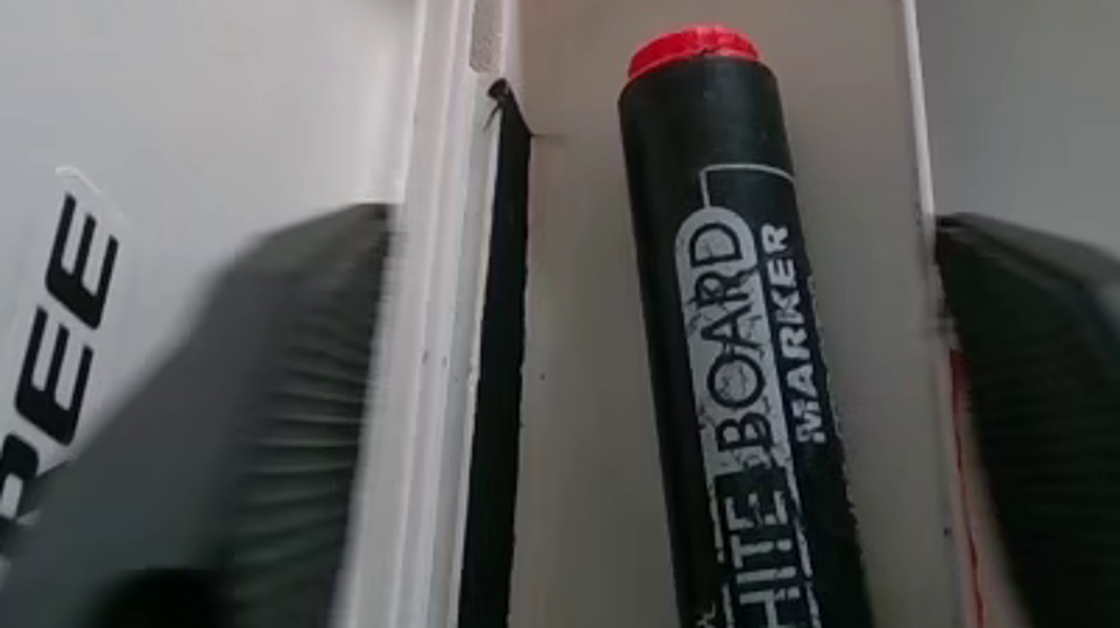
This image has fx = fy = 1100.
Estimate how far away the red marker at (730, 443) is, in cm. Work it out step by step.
Real span: about 1.8 cm
Edges: (659, 455), (836, 426)
Span in pixels = sqrt((836 - 659)^2 + (455 - 426)^2) = 179 px
Distance = focal length * real span / span in pixels = 1100 * 1.8 / 179 = 11.1 cm
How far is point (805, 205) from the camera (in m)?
0.130
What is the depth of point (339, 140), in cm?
12.7
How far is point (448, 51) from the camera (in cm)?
14.1
